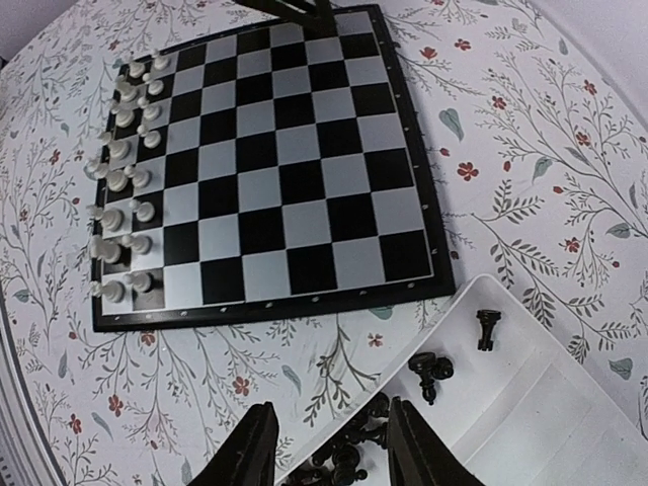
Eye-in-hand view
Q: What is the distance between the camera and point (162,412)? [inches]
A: 9.1in
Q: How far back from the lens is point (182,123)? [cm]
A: 27.1cm
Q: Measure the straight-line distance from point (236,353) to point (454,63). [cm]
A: 31.1cm
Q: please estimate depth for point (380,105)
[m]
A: 0.259m
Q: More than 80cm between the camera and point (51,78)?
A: no
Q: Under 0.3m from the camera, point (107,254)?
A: yes
